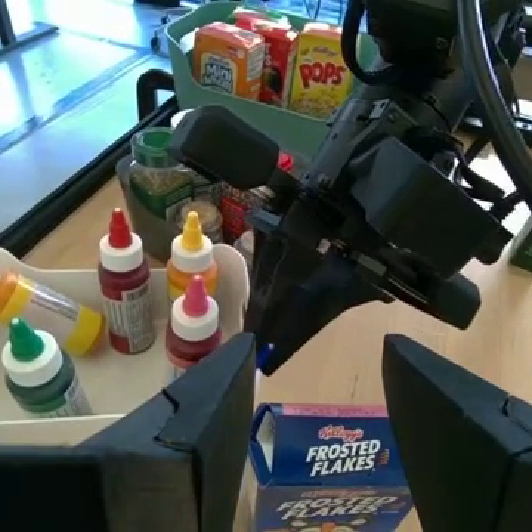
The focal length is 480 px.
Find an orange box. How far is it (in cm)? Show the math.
Position in the image: (228, 45)
Edges: (193, 50), (262, 67)
Span in pixels = √((262 - 193)² + (67 - 50)²) = 71 px
Physical span ≈ 8.2 cm
Distance = focal length · physical span / span in pixels = 480 · 8.2 / 71 = 55.4 cm
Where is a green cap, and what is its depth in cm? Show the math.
Position in the image: (27, 346)
Edges: (9, 329), (37, 357)
Span in pixels = √((37 - 9)² + (357 - 329)²) = 40 px
Physical span ≈ 2.1 cm
Distance = focal length · physical span / span in pixels = 480 · 2.1 / 40 = 25.2 cm
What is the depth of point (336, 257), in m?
0.249
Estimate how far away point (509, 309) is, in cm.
45.7
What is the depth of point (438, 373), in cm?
8.3
